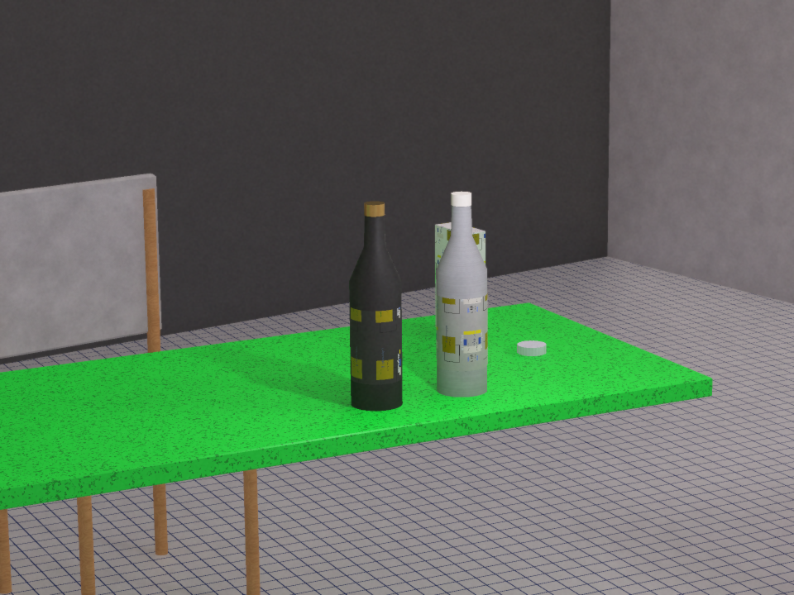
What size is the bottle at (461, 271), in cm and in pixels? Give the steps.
Physical span ≈ 30.6 cm
Edge pixels: (461, 192), (461, 397)
Span in pixels = 397 − 192 = 205 px
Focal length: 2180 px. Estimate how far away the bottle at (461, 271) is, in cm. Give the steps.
Distance from the camera = focal length × physical span / span in pixels = 2180 × 30.6 / 205 = 325.4 cm
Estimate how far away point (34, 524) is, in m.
5.027
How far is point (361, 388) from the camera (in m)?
3.177
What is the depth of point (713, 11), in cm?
712.9
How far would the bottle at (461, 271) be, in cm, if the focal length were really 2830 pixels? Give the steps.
Distance from the camera = focal length × physical span / span in pixels = 2830 × 30.6 / 205 = 422.4 cm
